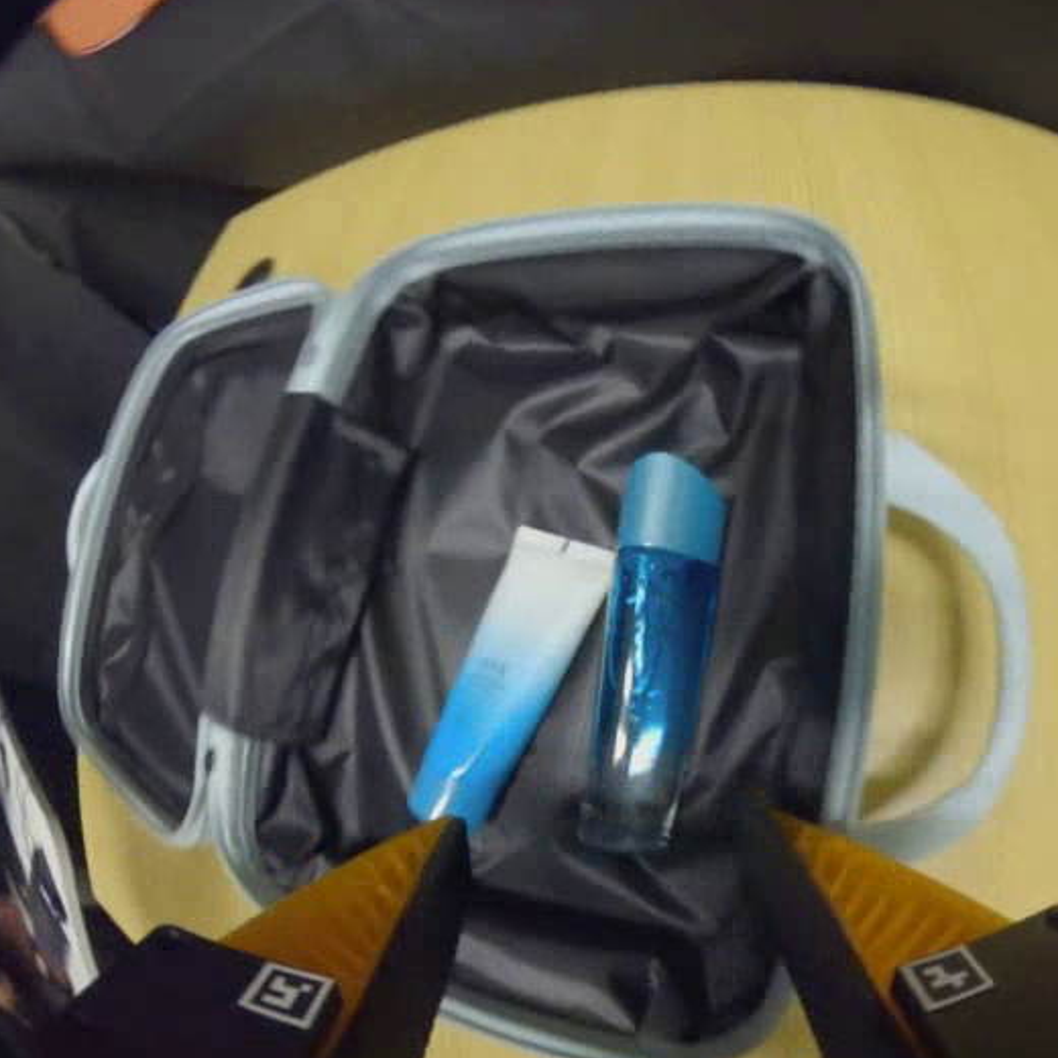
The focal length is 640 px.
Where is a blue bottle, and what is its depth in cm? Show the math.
Position in the image: (660, 607)
Opposite edges: (605, 647), (706, 661)
Apparent size = sqrt((706 - 605)^2 + (661 - 647)^2) = 102 px
Real size ≈ 3.5 cm
Depth = focal length * real size / apparent size = 640 * 3.5 / 102 = 22.0 cm
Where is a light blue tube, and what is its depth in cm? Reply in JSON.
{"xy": [552, 586], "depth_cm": 24.5}
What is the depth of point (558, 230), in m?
0.227
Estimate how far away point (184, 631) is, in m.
0.297
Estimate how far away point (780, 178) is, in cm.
29.9
